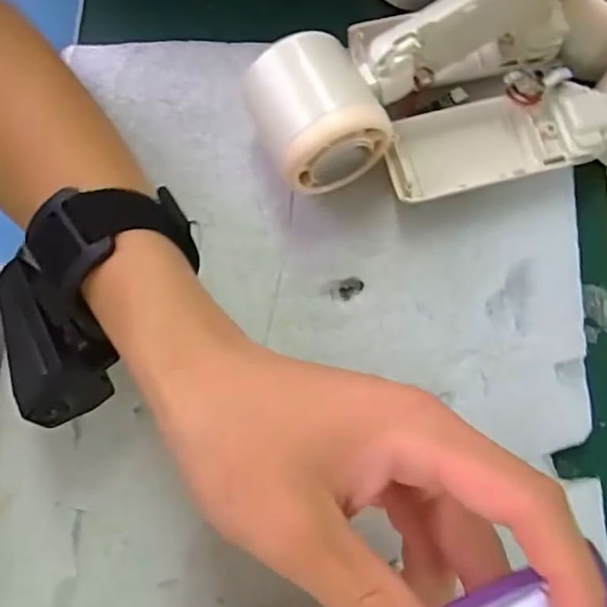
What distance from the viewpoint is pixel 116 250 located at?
8.02 inches

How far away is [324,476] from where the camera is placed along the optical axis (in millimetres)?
157

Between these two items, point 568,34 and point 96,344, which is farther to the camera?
point 568,34

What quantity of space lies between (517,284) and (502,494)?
6.47 inches

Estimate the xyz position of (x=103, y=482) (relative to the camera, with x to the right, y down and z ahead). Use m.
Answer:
(-0.090, 0.081, 0.269)

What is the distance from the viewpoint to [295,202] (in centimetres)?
29.3

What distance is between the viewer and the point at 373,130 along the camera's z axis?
0.863ft

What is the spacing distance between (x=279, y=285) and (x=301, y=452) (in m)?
0.139

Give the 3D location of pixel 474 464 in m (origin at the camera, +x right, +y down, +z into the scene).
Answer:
(0.044, 0.041, 0.146)

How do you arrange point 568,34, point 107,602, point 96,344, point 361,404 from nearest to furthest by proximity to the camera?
point 361,404
point 96,344
point 107,602
point 568,34

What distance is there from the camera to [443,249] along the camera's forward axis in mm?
289

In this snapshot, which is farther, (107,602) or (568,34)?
(568,34)

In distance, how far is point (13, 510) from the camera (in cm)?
27.0

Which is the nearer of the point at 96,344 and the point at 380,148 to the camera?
the point at 96,344

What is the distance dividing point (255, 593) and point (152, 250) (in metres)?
0.157

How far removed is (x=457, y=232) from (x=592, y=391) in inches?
4.04

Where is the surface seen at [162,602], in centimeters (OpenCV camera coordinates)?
(-6.1, 13.0, 25.7)

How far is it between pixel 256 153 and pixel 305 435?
184 millimetres

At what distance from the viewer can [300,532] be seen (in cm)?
15.5

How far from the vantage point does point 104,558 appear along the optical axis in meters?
0.263

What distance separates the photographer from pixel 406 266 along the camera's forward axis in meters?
0.290

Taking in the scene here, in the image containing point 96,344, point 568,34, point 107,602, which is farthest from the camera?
point 568,34

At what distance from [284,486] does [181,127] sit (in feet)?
0.719
